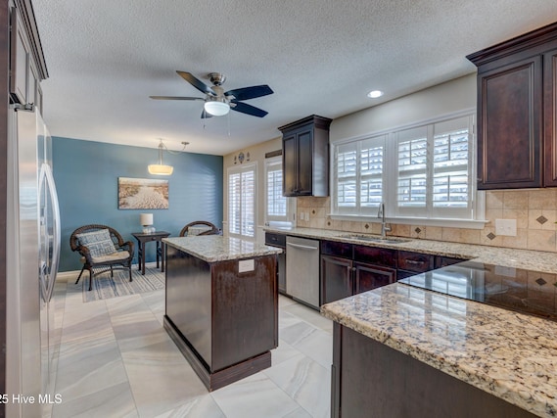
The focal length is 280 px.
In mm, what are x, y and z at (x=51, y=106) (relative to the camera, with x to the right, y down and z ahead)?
(-2618, -1187, 3359)

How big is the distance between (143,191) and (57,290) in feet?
7.21

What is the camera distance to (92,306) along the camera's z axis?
139 inches

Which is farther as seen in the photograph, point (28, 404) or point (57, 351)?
point (57, 351)

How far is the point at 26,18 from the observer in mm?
1619

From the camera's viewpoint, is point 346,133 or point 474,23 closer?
point 474,23

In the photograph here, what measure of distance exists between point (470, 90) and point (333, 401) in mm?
2726

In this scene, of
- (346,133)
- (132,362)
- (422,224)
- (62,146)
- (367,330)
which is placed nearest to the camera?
(367,330)

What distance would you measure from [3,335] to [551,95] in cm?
319

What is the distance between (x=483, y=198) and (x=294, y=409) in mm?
2239

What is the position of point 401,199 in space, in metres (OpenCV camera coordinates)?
(1.33, -0.10, 3.02)

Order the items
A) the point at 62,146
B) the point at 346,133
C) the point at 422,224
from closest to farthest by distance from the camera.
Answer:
the point at 422,224, the point at 346,133, the point at 62,146

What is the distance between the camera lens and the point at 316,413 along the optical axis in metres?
1.72

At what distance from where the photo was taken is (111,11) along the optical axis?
5.73 feet

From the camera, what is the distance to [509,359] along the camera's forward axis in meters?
0.62

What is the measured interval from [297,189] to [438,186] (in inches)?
70.1

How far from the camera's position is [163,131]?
4499 millimetres

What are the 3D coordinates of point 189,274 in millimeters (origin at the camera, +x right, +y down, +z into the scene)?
(-723, 535, 2341)

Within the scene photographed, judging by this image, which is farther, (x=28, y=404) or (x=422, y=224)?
(x=422, y=224)

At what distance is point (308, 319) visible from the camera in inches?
121

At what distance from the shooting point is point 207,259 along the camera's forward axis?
6.40 ft

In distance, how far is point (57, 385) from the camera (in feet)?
6.64

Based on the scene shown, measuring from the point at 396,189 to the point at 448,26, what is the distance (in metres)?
1.58
